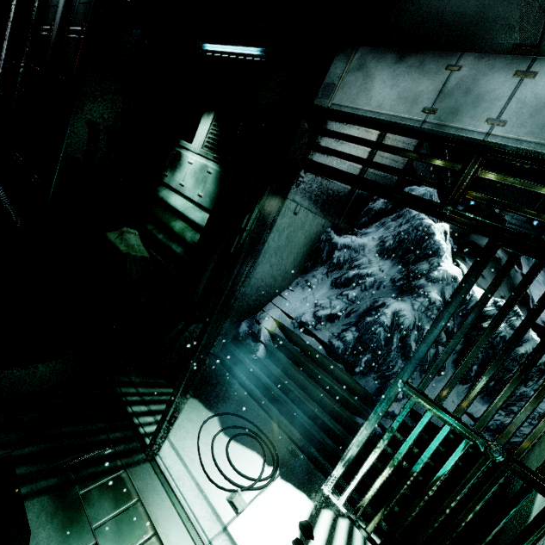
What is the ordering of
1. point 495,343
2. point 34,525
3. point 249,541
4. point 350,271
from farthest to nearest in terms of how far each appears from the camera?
point 350,271 → point 495,343 → point 249,541 → point 34,525

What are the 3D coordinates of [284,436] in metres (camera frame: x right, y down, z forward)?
(0.15, 2.03, 3.39)

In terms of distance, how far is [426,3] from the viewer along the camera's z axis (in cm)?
213

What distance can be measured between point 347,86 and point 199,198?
246 centimetres

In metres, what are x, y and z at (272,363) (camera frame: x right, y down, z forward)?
(0.00, 1.37, 4.13)

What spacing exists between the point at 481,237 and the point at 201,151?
6.38 m

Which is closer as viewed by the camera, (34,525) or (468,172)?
(34,525)

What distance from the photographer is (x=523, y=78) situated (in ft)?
7.06

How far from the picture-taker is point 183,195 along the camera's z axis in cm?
445

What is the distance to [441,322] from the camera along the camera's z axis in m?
2.41

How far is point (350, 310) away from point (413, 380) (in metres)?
1.25

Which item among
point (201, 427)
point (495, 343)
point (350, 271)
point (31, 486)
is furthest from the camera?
point (350, 271)

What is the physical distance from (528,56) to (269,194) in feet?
7.63

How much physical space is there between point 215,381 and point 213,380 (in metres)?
0.04

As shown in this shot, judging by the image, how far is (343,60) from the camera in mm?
3035

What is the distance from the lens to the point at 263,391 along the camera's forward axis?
383cm

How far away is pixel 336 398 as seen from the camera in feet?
12.2

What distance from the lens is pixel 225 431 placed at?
306 centimetres

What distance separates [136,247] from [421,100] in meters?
4.17

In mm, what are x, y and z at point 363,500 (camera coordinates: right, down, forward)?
(883, 2210, 2658)

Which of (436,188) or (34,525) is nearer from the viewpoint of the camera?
(34,525)

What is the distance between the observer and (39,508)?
182cm

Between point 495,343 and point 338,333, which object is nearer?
point 495,343
